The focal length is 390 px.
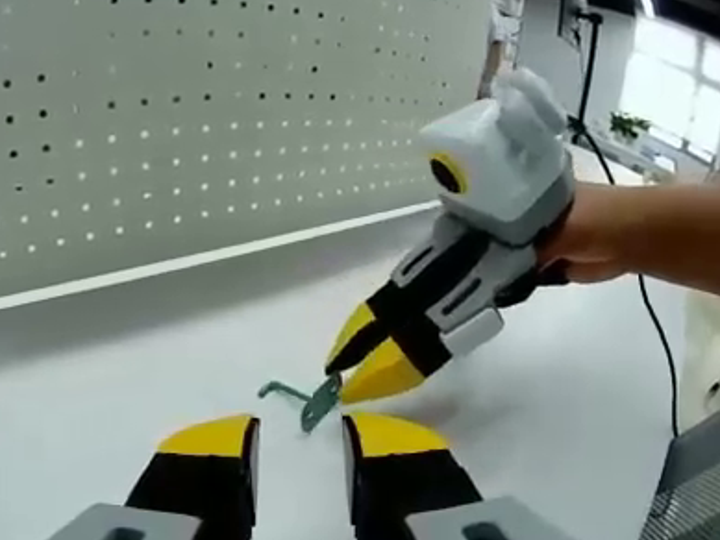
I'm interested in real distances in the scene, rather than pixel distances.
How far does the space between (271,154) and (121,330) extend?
20.0 centimetres

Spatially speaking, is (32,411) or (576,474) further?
(576,474)

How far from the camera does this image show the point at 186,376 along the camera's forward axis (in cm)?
23.2

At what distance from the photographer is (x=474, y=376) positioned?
0.933 feet

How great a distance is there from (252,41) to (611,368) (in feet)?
1.416

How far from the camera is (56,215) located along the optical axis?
0.741 feet

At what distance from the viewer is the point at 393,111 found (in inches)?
16.26

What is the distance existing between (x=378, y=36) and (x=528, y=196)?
266 mm

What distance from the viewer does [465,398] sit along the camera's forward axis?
264 mm

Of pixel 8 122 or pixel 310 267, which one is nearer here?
pixel 8 122

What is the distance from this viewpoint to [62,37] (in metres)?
0.166

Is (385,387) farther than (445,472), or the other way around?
(385,387)

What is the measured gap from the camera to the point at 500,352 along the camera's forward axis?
0.313 meters

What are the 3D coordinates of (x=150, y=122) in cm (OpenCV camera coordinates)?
(-15.3, -10.8, 24.5)

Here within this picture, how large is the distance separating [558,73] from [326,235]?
5.277 metres

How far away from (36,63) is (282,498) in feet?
1.006

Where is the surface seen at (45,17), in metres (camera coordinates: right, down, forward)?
(-0.196, -0.161, 0.149)

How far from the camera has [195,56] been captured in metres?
0.241

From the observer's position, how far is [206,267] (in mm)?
339

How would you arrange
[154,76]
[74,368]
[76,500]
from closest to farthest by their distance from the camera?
[76,500] < [74,368] < [154,76]

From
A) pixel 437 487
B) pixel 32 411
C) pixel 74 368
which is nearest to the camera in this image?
pixel 437 487

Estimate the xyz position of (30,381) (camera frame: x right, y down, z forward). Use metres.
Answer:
(-0.210, 0.082, 0.182)

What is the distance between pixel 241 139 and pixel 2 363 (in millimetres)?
266
